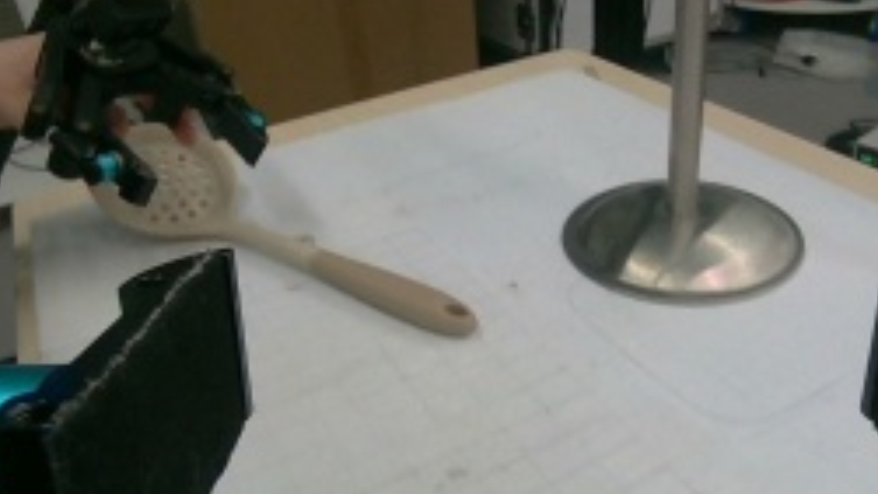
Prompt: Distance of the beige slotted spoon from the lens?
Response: 0.512 meters

